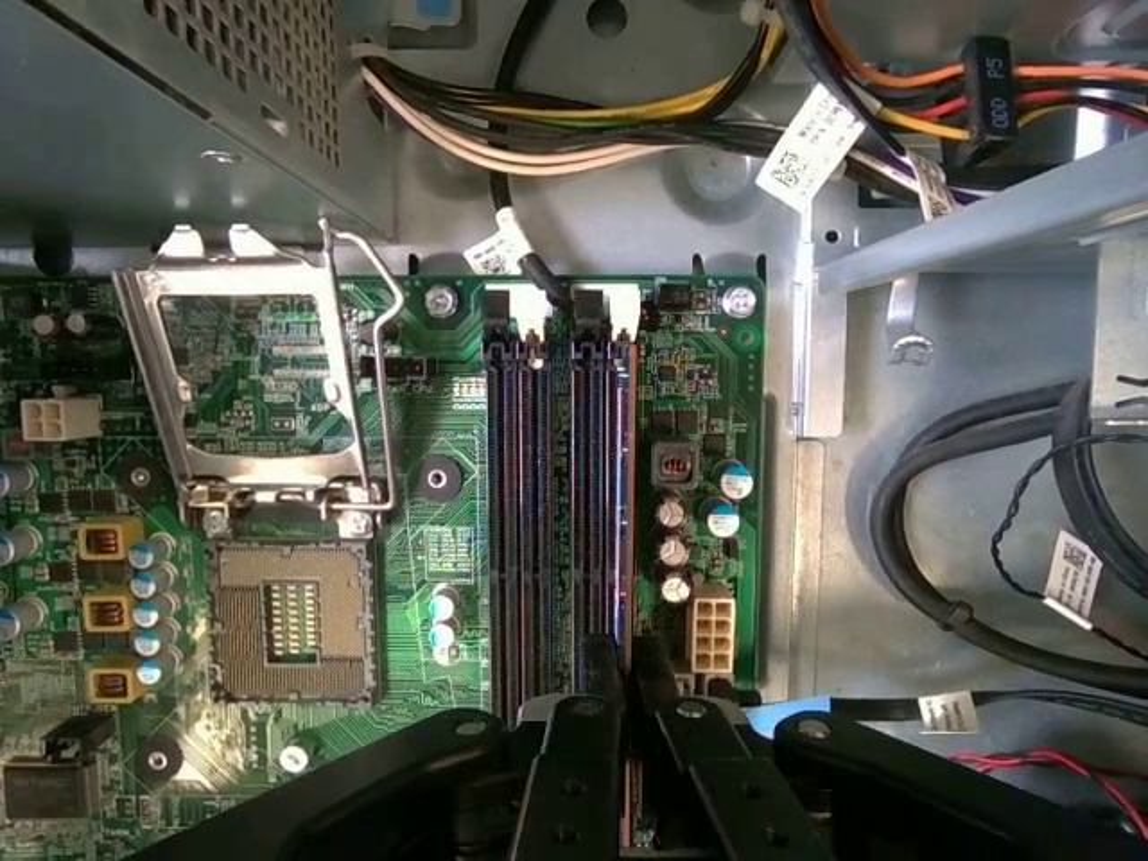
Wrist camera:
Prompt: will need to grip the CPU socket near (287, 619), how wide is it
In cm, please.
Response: ~4.1 cm

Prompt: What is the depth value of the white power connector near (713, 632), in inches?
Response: ~6.6 in

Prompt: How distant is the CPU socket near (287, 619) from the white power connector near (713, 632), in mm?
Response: ~107 mm

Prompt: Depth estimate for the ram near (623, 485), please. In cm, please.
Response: ~15.9 cm

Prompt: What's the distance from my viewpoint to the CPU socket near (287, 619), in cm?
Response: ~18.0 cm

